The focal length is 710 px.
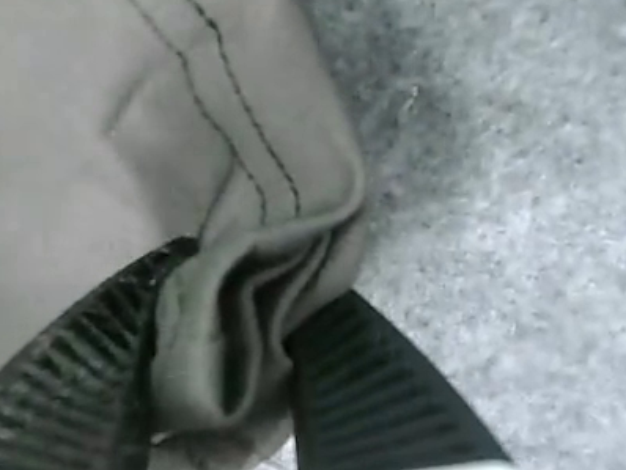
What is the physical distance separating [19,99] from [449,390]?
81 millimetres

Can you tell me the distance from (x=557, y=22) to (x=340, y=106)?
0.04 metres

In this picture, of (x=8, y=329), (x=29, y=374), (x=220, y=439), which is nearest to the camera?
(x=29, y=374)

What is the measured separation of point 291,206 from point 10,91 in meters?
0.05

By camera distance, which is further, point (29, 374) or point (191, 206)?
point (191, 206)

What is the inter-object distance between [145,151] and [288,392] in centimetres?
4.5

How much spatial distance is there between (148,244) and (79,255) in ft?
0.04

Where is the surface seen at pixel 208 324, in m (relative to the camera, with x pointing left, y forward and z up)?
(0.016, 0.107, -0.013)

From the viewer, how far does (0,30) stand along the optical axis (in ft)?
0.36

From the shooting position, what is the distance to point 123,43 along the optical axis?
0.11 metres

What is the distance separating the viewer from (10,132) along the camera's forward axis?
117mm

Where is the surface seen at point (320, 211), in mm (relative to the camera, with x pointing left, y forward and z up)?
(-1, 115, 4)

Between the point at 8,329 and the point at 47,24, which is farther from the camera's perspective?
the point at 8,329

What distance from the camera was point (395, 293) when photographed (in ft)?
0.46

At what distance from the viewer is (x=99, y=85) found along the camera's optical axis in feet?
0.37

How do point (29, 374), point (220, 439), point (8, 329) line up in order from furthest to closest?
point (8, 329) → point (220, 439) → point (29, 374)

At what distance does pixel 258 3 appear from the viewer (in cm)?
10.5

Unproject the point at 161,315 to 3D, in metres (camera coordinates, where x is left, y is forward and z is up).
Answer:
(0.023, 0.110, -0.012)

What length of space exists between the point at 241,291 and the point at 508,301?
0.183ft

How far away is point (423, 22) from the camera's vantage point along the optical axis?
0.377ft

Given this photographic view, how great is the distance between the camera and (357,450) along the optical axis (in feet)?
0.29

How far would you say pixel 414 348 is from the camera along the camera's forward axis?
10.7 cm

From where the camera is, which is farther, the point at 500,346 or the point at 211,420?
the point at 500,346
